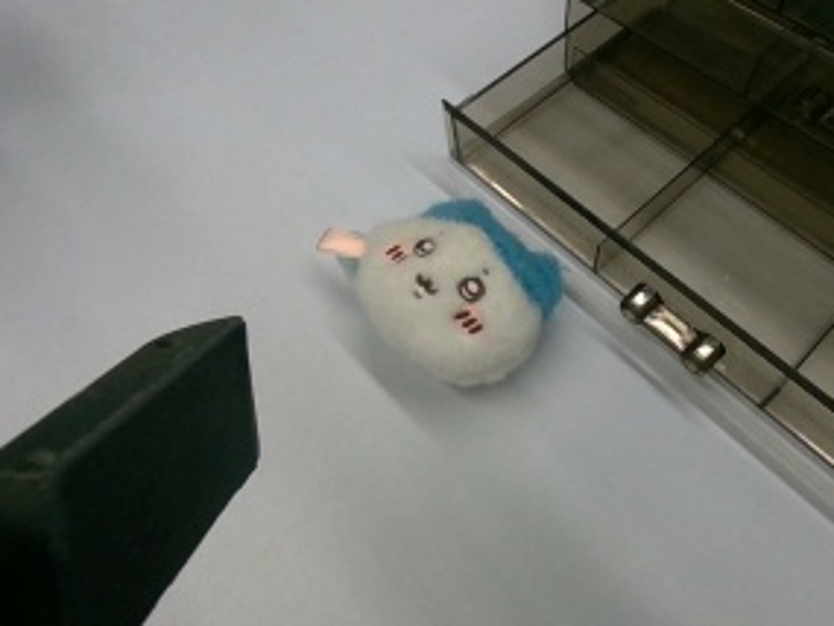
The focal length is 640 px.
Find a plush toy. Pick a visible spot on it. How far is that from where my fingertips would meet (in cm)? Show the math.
Where the fingertips would meet: pixel (555, 334), depth: about 11.2 cm
Plush toy: pixel (460, 299), depth: about 18.6 cm
Ahead = object depth - fingertip depth = 18.6 - 11.2 = 7.4 cm
Right of the fingertips: about -2.2 cm
Down from the fingertips: about -0.6 cm
Distance = sqrt(ahead^2 + right^2 + down^2) = sqrt(7.4^2 + (-2.2)^2 + (-0.6)^2) = 7.7 cm
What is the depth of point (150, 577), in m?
0.065
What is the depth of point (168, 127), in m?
0.270
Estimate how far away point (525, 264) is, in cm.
19.6
